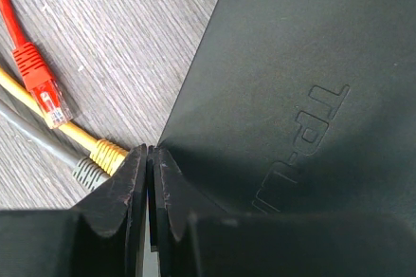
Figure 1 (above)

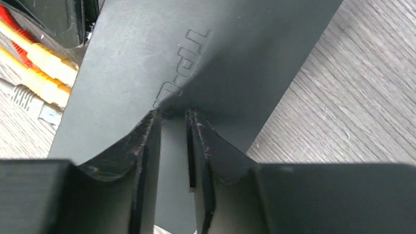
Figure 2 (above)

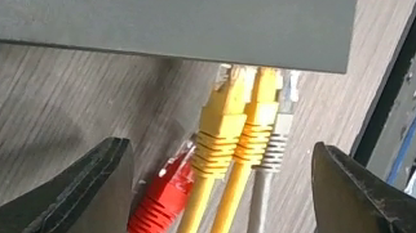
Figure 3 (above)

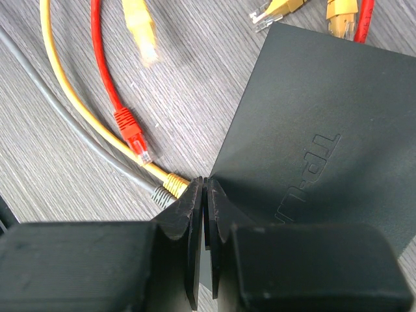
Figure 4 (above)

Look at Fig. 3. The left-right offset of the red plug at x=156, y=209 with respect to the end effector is 1 inch to the left.
